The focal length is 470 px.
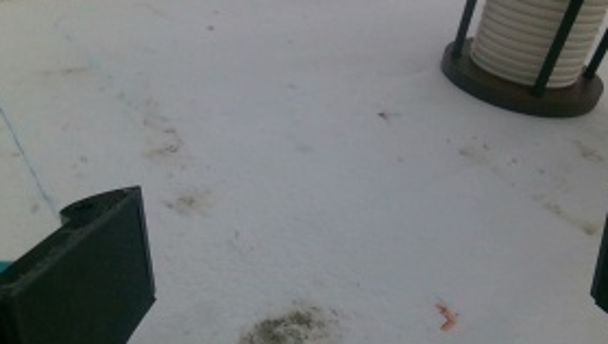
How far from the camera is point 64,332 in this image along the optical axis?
6.9cm

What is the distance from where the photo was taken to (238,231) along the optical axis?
18.0 cm

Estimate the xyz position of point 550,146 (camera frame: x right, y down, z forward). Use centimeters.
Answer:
(13.8, -1.4, 25.8)

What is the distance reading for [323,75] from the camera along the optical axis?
30.4 cm

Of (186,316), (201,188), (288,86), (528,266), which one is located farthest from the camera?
(288,86)

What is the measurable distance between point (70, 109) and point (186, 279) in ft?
0.42

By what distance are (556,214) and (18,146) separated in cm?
24.1

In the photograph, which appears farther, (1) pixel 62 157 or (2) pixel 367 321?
(1) pixel 62 157

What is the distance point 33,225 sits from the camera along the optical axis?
0.17 m

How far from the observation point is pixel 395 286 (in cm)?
16.5

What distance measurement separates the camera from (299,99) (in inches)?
10.82

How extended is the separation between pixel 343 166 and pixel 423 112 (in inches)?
3.21

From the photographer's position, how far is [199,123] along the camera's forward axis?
0.24 meters

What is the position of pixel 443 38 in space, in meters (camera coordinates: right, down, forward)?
(0.115, -0.110, 0.389)

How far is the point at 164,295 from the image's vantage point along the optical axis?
0.503 ft

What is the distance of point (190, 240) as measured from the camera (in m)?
0.17

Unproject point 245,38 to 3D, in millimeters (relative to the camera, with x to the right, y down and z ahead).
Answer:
(-41, -94, 342)

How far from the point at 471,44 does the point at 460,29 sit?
29 millimetres

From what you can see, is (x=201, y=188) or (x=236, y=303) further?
(x=201, y=188)

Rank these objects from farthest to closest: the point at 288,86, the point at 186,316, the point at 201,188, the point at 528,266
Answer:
the point at 288,86, the point at 201,188, the point at 528,266, the point at 186,316

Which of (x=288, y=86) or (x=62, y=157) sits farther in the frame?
(x=288, y=86)

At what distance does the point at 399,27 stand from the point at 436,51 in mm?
50

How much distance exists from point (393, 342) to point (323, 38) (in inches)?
10.38
